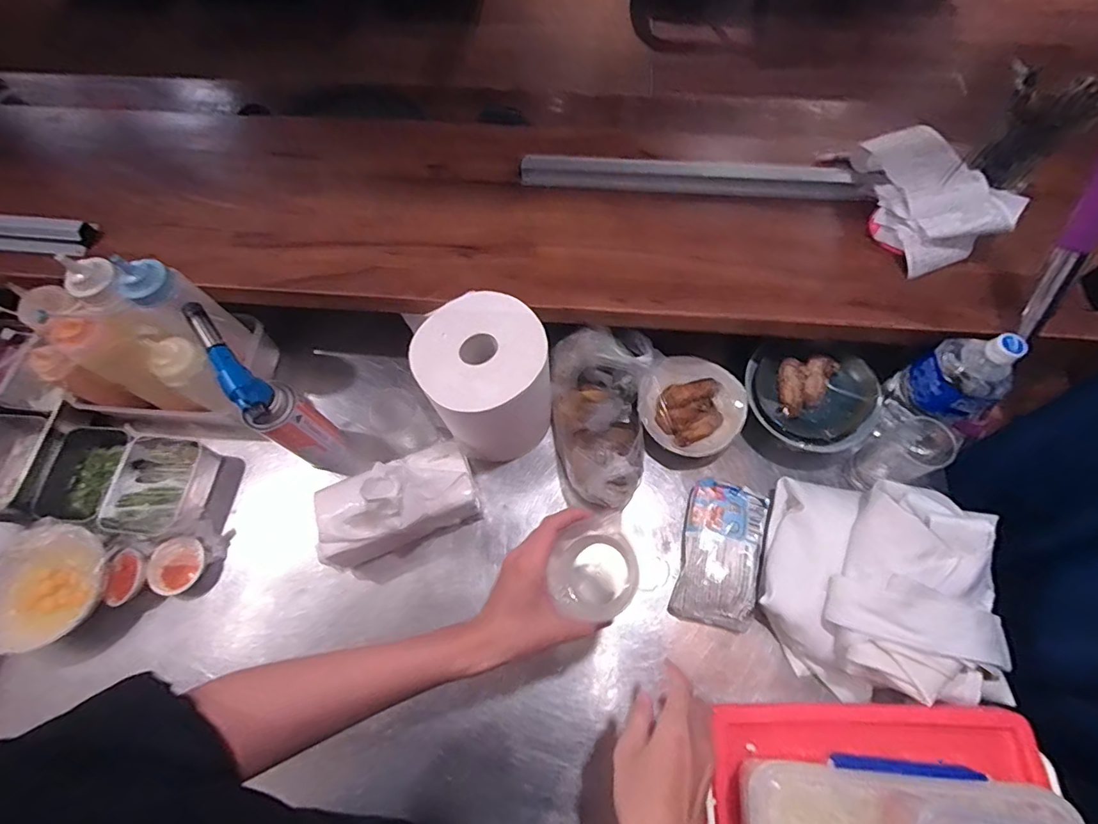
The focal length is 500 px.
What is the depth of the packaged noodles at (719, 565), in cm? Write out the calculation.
Opposite edges: (734, 485), (708, 625)
Actual size: about 18.7 cm
Apparent size = sqrt((734 - 708)^2 + (625 - 485)^2) = 142 px
Distance from the camera = focal length * actual size / apparent size = 500 * 18.7 / 142 = 65.8 cm
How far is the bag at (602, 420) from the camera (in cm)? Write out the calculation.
Opposite edges: (605, 328), (588, 508)
Actual size: about 24.0 cm
Apparent size = sqrt((605 - 588)^2 + (508 - 328)^2) = 181 px
Distance from the camera = focal length * actual size / apparent size = 500 * 24.0 / 181 = 66.3 cm
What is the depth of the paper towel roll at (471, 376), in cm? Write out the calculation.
Opposite edges: (478, 291), (478, 460)
Actual size: about 22.3 cm
Apparent size = 460 - 291 = 169 px
Distance from the camera = focal length * actual size / apparent size = 500 * 22.3 / 169 = 66.0 cm
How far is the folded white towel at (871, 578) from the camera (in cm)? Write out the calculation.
Opposite edges: (760, 592), (994, 592)
Actual size: about 27.1 cm
Apparent size = 994 - 760 = 234 px
Distance from the camera = focal length * actual size / apparent size = 500 * 27.1 / 234 = 57.9 cm
